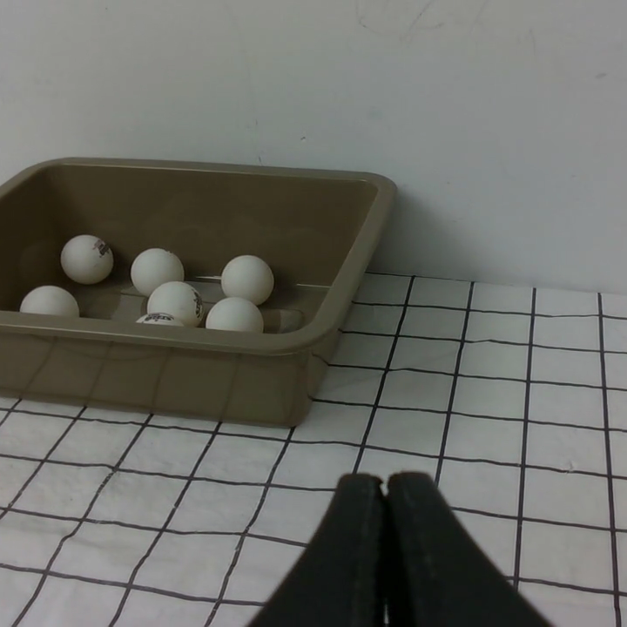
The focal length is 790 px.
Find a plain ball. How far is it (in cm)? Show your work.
Pixel: (84, 258)
Edges: (61, 259), (112, 259)
Span in the image = 112 - 61 = 51 px
Real span ≈ 3.9 cm
Distance = focal length · real span / span in the image = 790 · 3.9 / 51 = 60.4 cm
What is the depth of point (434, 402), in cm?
51.6
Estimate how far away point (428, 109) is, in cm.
56.0
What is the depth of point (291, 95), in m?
0.580
